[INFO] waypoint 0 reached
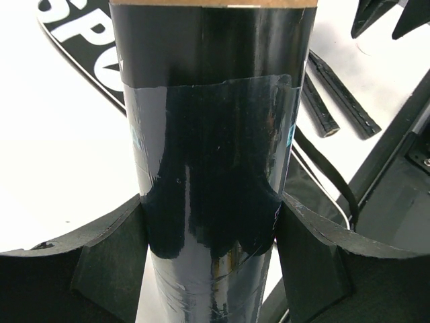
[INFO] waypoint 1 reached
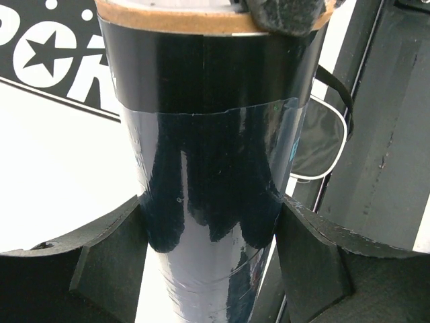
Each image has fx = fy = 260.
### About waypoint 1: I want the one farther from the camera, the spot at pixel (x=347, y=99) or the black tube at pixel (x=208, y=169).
spot at pixel (x=347, y=99)

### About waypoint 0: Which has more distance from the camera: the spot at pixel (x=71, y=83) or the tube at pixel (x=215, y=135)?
spot at pixel (x=71, y=83)

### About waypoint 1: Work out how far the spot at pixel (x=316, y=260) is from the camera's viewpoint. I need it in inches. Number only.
3.2

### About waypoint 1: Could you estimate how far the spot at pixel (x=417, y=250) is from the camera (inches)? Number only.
13.3

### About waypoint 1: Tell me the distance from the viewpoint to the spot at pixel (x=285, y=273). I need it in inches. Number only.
4.6

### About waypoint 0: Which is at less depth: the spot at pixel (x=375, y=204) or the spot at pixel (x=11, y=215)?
spot at pixel (x=11, y=215)

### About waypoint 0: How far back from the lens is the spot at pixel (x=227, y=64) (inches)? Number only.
2.7

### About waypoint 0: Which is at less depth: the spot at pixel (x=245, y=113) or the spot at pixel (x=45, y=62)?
spot at pixel (x=245, y=113)

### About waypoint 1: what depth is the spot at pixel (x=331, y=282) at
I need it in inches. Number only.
2.8

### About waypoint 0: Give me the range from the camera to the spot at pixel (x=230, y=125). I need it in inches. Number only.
3.1

